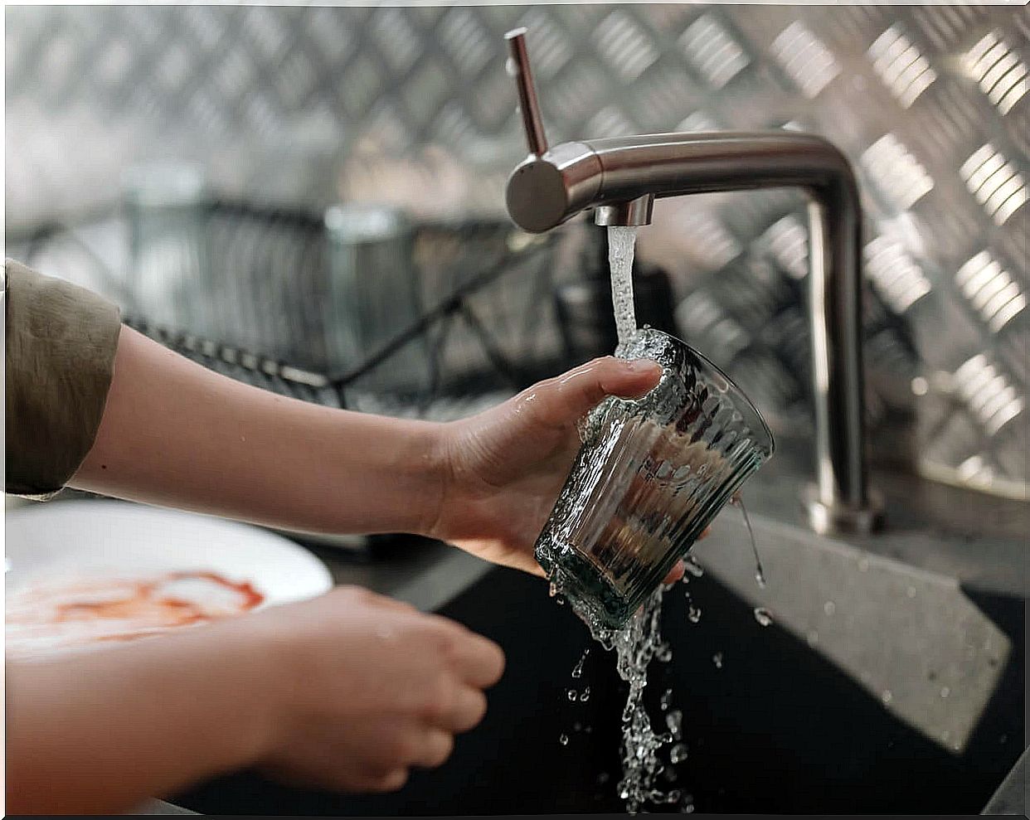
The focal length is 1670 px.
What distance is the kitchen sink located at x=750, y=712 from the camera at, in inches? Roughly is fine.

~29 inches

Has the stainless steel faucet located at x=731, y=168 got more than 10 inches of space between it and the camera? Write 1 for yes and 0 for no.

1

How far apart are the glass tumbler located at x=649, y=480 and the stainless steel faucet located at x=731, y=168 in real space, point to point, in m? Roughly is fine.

~0.12 metres

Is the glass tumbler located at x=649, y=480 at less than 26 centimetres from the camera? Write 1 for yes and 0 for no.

0

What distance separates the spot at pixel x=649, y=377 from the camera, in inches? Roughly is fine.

~23 inches

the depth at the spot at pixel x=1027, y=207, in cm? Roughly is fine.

~80 centimetres

